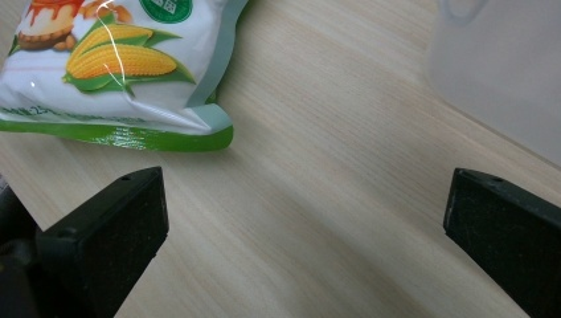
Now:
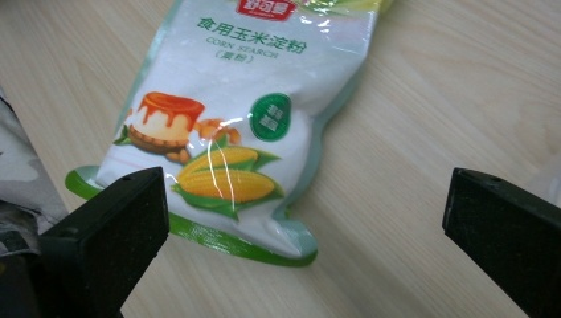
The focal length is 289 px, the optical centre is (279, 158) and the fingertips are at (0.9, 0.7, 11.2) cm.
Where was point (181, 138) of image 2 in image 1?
[66, 25]
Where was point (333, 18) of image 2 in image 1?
out of view
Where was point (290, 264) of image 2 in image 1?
[207, 148]
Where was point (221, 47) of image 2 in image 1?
out of view
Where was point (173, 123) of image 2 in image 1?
[59, 15]
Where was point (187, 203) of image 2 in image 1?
[80, 91]
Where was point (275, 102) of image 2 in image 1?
out of view
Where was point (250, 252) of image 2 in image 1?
[165, 142]
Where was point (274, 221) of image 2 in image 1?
[187, 108]
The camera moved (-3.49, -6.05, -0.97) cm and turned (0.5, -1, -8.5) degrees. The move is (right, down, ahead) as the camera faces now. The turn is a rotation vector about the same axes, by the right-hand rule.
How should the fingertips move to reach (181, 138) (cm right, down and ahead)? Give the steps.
Same point in image 1: (66, 25)
Lens distortion: small
With the camera's turn undone = (66, 25) rotated by (-0.5, 1, 8.5) degrees = (96, 0)
Disparity in y = 0 - 138 = -138 px
Pixels from centre = 0 - 158 = -158 px
Depth = (focal length * move down - pixels from centre * move ahead) / disparity = (289 * (-6.05) - (-158) * (-0.97)) / (-138) = (-1748.45 - 153.26) / (-138) = -1901.71 / (-138) = 13.8 cm
Right of the camera = (x - centre x) * depth / focal length = (181 - 279) * 13.8 / 289 = -4.7 cm
Down from the camera = (y - centre y) * depth / focal length = (138 - 158) * 13.8 / 289 = -1.0 cm
Offset = (right, down, depth) - fingertips = (-4.7, -1.0, 13.8) - (0.9, 0.7, 11.2) = (-5.6, -1.7, 2.6) cm
Between the fingers? no
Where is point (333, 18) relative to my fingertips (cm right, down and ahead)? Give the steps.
Same point in image 1: out of view, so can't triangulate
Depth by eye: about 17.2 cm
Right of the camera = (x - centre x) * depth / focal length = (333 - 279) * 17.2 / 289 = 3.2 cm
Down from the camera = (y - centre y) * depth / focal length = (18 - 158) * 17.2 / 289 = -8.3 cm
Offset = (right, down, depth) - fingertips = (3.2, -8.3, 17.2) - (0.9, 0.7, 11.2) = (2.3, -9.0, 6.0) cm
Between the fingers? no
